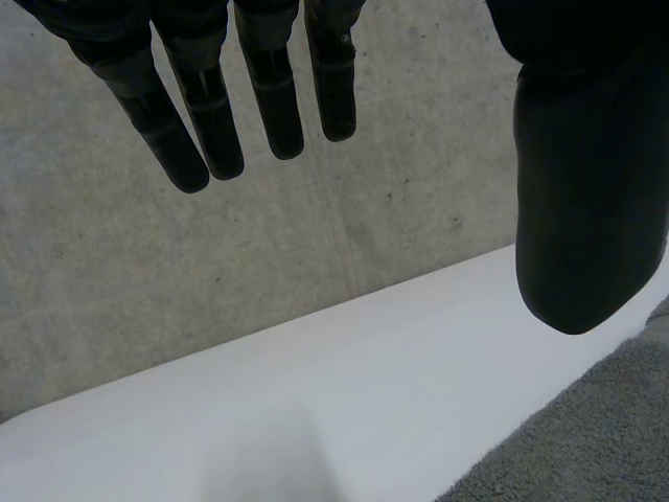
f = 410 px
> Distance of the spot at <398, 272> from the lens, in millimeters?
721 mm
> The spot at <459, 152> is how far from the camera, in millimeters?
722 mm
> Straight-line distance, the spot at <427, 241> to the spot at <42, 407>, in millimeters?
649 mm
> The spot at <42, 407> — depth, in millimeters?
586 mm
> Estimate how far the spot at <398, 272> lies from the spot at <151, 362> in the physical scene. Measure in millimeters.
426 mm
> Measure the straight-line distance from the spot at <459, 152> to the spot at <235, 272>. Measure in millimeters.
436 mm
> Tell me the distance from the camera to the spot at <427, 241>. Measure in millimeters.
728 mm
